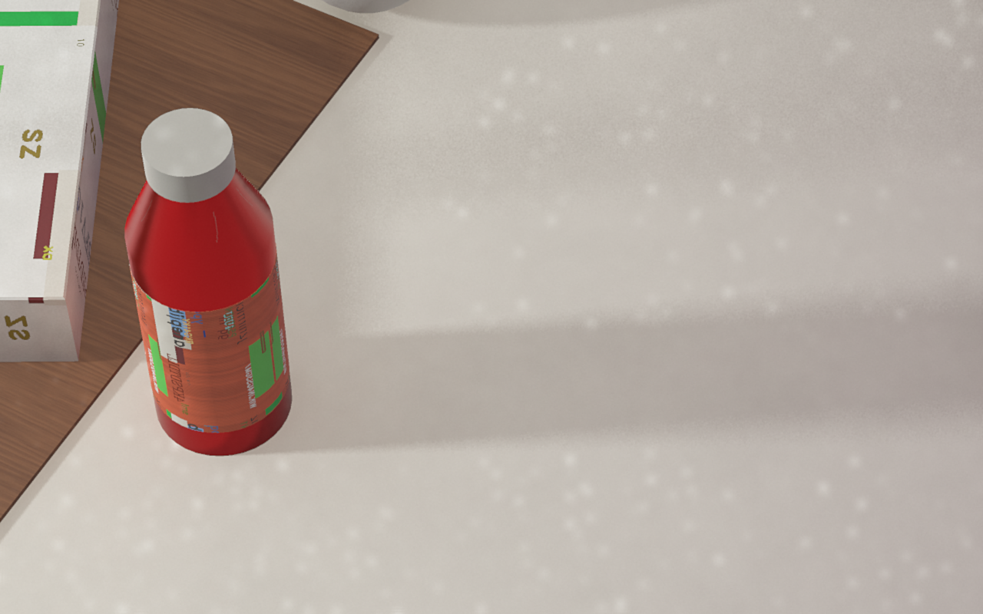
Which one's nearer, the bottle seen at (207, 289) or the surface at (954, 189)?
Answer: The bottle seen at (207, 289).
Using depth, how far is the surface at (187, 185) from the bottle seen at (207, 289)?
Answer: About 4.4 cm.
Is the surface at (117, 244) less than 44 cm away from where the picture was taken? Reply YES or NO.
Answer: NO.
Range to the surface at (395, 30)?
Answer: About 111.2 cm.
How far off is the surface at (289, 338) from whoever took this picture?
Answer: About 101.4 cm.
